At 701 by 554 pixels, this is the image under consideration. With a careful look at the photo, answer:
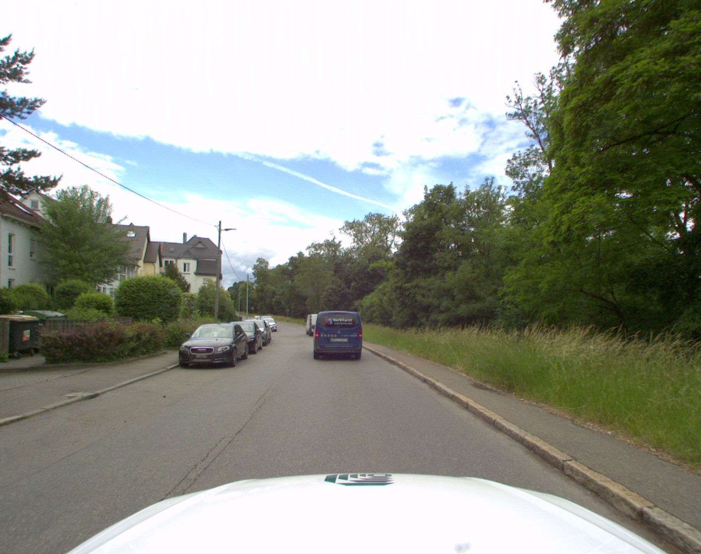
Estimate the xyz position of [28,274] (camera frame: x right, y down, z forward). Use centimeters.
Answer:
(-2136, -10, 2752)

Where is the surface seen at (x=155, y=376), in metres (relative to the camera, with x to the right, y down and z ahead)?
(-5.41, 2.74, 11.18)

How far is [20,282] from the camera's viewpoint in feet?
86.8

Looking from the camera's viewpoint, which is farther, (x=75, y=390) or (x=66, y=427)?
(x=75, y=390)

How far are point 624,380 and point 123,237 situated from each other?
34.3 metres

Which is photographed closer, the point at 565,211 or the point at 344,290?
the point at 565,211

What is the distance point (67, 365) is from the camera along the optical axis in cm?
1164

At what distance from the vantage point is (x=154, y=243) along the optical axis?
6605 centimetres

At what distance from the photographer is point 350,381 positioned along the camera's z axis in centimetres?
1012

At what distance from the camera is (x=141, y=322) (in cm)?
1559

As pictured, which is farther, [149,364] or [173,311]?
[173,311]

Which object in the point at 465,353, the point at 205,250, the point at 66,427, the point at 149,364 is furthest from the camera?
the point at 205,250

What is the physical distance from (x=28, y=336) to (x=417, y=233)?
68.6 feet

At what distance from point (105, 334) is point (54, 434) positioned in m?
7.01

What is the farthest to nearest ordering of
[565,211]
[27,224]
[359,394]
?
[27,224] > [565,211] > [359,394]

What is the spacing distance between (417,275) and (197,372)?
17.9 m

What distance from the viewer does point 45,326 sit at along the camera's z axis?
12.0m

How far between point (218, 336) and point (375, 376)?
301 inches

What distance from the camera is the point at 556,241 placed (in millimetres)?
11835

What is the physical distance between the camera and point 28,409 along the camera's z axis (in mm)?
6964

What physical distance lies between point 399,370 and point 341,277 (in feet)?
171

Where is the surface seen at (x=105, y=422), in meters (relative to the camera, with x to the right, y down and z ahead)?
(-3.87, 2.27, 6.31)

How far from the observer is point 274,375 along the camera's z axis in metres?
11.3
